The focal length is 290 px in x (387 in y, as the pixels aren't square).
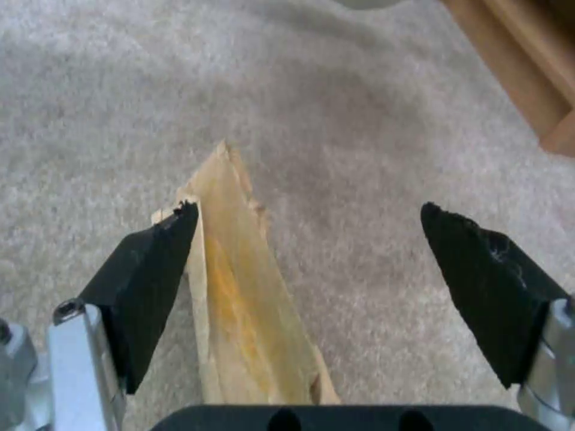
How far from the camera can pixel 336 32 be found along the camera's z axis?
0.447 m

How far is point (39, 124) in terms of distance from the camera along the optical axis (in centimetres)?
22.2

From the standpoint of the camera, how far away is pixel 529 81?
51.1cm

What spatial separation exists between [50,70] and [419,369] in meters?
0.355

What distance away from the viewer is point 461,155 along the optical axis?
0.389 m

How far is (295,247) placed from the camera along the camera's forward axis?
9.47 inches

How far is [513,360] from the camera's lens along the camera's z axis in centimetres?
8.1

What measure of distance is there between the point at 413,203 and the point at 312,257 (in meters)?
0.139

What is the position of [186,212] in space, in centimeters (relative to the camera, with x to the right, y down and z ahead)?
(-4.0, -0.2, 11.7)

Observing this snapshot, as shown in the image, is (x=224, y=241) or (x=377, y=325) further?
(x=377, y=325)

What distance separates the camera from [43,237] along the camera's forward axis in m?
0.185

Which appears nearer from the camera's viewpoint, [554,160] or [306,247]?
[306,247]

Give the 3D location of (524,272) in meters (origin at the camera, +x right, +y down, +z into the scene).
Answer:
(0.066, 0.011, 0.081)

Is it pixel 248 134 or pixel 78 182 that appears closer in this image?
pixel 78 182

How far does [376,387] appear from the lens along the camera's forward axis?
0.206 m

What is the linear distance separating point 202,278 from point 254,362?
0.140 ft

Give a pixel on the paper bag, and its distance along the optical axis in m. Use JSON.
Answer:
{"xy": [240, 288], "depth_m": 0.157}

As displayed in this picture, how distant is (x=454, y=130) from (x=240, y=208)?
375mm
